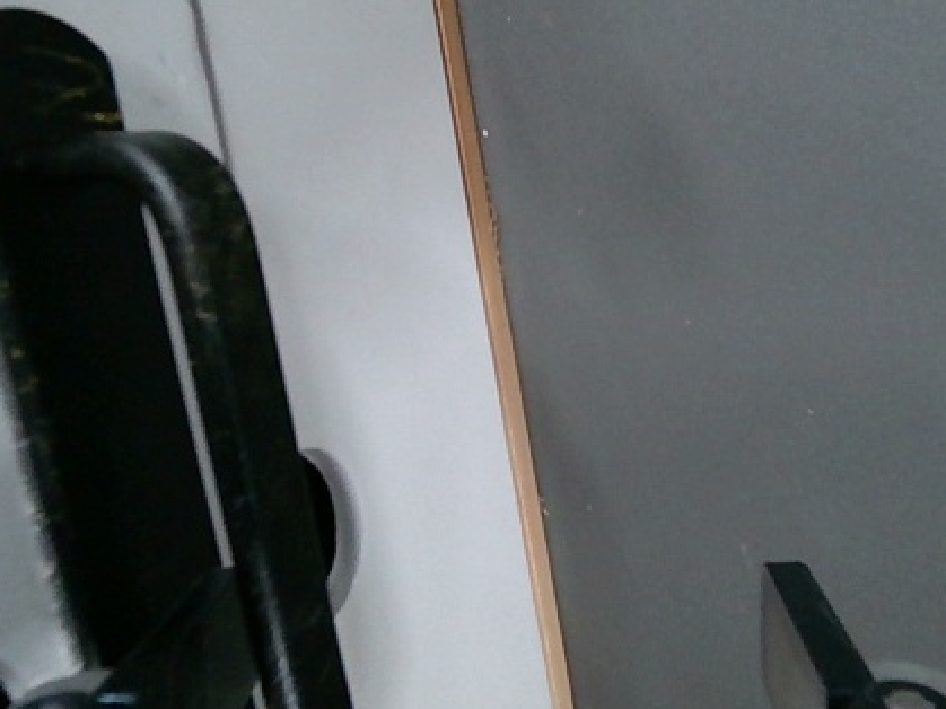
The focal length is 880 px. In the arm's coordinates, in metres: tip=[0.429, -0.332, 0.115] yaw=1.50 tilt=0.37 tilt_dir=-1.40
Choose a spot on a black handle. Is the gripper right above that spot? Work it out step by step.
Black handle: pixel (244, 421)
Spot straight below the gripper: (670, 422)
Gap right in the image ~ -0.024 m
Gap up in the image ~ 0.049 m
Image right, in the arm's axes = (cos(yaw), sin(yaw)) = (cos(1.50), sin(1.50)) = (0.071, 0.997)
Image up, in the arm's axes = (-sin(yaw), cos(yaw)) = (-0.997, 0.071)
Move = gap right * image right + gap up * image up = -0.024 * (0.071, 0.997) + 0.049 * (-0.997, 0.071) = (-0.051, -0.020) m
Target = tip + move = (0.429, -0.332) + (-0.051, -0.020) = (0.378, -0.352) m
Length of the move = sqrt((-0.051)**2 + (-0.020)**2) = 0.055 m
Lined up (within 0.02 m)? 0.055 >= 0.02, so no
